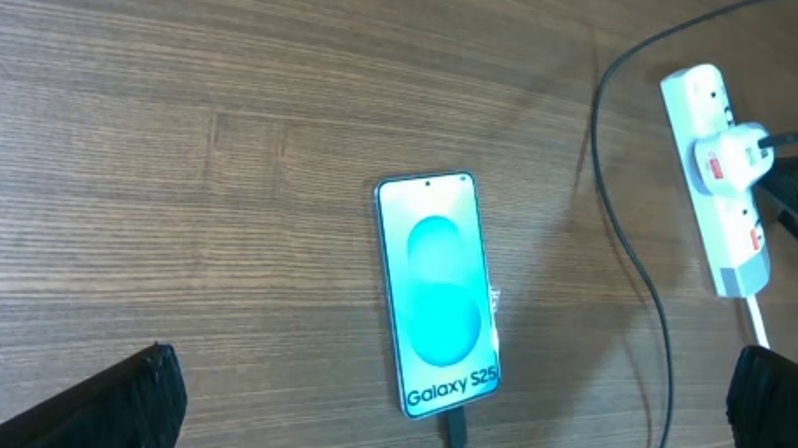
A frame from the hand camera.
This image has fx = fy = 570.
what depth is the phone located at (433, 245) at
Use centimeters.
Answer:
36.1 cm
